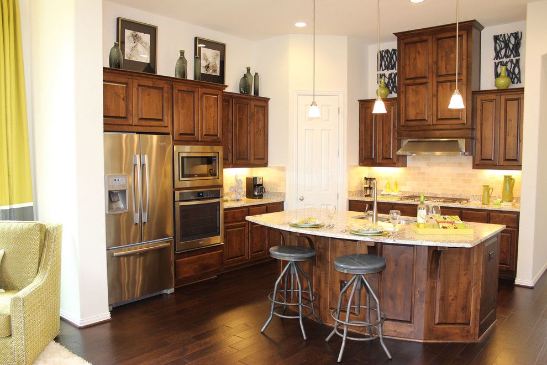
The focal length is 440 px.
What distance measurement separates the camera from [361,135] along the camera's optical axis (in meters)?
7.02

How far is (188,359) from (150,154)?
2.30 meters

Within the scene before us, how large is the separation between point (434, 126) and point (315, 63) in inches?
76.4

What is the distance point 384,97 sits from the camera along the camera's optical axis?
6875 millimetres

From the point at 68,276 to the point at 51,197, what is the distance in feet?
2.64

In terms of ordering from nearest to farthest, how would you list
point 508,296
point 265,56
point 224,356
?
1. point 224,356
2. point 508,296
3. point 265,56

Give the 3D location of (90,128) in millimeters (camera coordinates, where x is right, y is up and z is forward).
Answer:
(-1705, 502, 4125)

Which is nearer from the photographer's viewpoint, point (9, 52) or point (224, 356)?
point (224, 356)

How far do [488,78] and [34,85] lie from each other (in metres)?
5.71

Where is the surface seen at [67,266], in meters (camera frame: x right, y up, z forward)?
(-1.95, -0.80, 4.20)

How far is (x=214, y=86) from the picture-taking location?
18.5ft

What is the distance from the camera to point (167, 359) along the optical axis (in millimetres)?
3441

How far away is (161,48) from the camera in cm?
575

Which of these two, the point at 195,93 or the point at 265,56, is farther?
the point at 265,56

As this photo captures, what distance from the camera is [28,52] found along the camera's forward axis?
15.1ft

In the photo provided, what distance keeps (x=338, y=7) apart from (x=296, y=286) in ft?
10.8

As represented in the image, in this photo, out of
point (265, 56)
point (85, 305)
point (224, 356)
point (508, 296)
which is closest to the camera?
point (224, 356)

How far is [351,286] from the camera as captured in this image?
3.98 m

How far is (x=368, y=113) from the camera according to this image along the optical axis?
22.8ft

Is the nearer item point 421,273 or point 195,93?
point 421,273

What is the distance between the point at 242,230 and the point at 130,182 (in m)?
1.98

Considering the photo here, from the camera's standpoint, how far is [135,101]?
476 centimetres

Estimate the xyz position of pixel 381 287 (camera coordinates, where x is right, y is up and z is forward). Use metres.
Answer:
(0.94, -0.92, 3.86)
